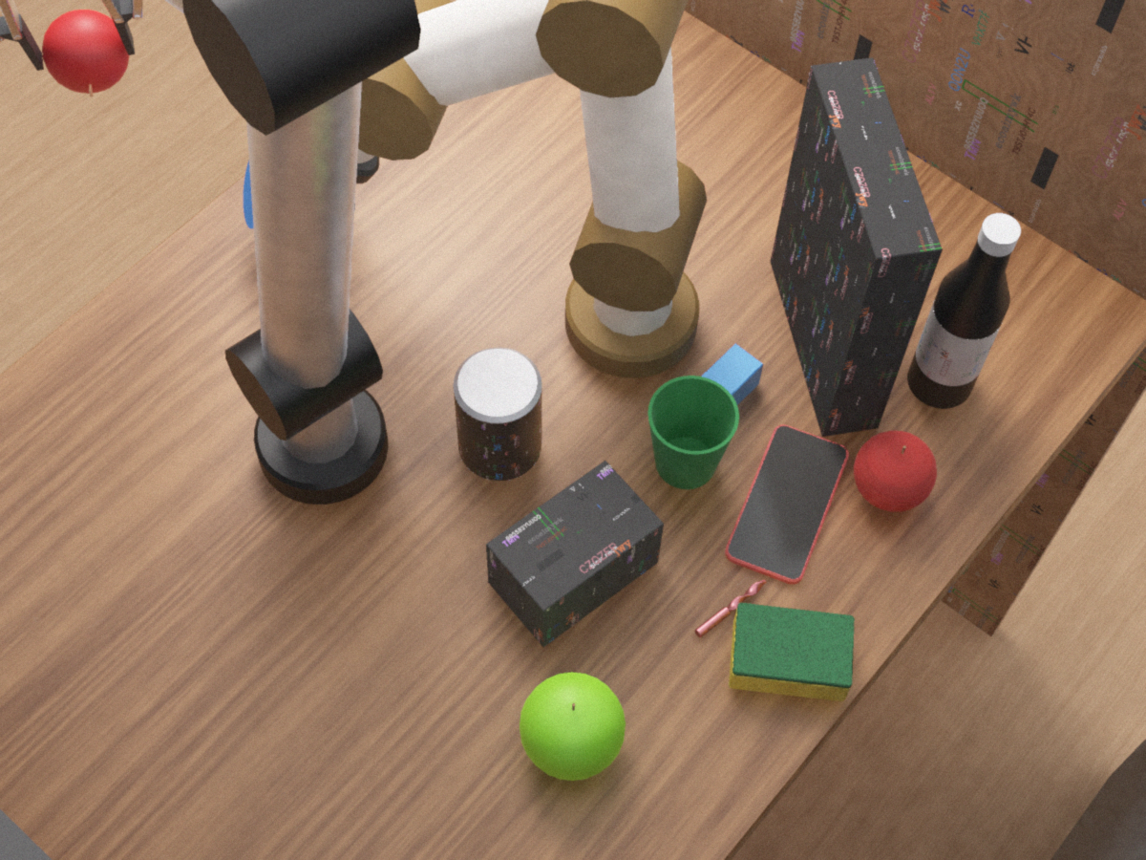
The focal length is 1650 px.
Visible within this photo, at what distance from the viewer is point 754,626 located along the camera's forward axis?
1344 millimetres

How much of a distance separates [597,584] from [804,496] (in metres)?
0.215

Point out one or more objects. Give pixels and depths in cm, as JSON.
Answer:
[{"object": "box", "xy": [574, 552], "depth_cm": 133.0}, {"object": "cup", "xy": [690, 427], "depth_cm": 145.8}]

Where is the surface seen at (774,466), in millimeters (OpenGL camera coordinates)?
(177, -32, -1451)

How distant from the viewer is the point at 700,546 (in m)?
1.420

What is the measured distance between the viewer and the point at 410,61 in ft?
4.091

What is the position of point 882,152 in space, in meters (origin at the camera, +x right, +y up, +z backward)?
(0.243, 0.217, -1.291)

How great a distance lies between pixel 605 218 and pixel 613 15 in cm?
25.3

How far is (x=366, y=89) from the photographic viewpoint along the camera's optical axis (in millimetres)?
1246

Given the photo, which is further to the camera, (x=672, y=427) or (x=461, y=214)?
(x=461, y=214)

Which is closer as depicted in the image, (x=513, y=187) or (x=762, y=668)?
(x=762, y=668)

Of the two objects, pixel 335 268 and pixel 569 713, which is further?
pixel 569 713

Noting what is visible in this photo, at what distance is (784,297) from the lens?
153.5 cm

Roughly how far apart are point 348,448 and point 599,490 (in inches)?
8.92

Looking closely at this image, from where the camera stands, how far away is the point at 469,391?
1365mm

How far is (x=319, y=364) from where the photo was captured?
4.131 feet

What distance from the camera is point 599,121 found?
4.105 feet

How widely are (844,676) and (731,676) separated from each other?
0.091 meters
